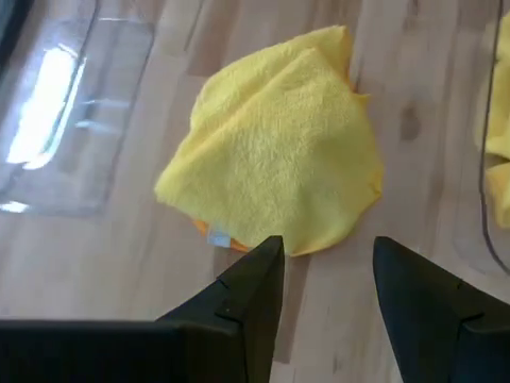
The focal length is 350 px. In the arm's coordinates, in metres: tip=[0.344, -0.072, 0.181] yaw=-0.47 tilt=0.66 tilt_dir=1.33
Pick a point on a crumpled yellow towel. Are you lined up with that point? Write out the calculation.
Crumpled yellow towel: pixel (272, 149)
Spot straight below the gripper: (353, 281)
Offset right in the picture ≈ -0.053 m
Offset up in the picture ≈ 0.093 m
Picture right, in the arm's axes = (cos(yaw), sin(yaw)) = (cos(-0.47), sin(-0.47)) = (0.892, -0.453)
Picture up, in the arm's axes = (-sin(yaw), cos(yaw)) = (0.453, 0.892)
Move = offset right × picture right + offset up × picture up = -0.053 × (0.892, -0.453) + 0.093 × (0.453, 0.892) = (-0.005, 0.107) m
Target = tip + move = (0.344, -0.072) + (-0.005, 0.107) = (0.339, 0.035) m
Distance to move = √((-0.005)² + 0.107²) = 0.107 m
Lined up (within 0.02 m)? 0.107 ≥ 0.02, so no
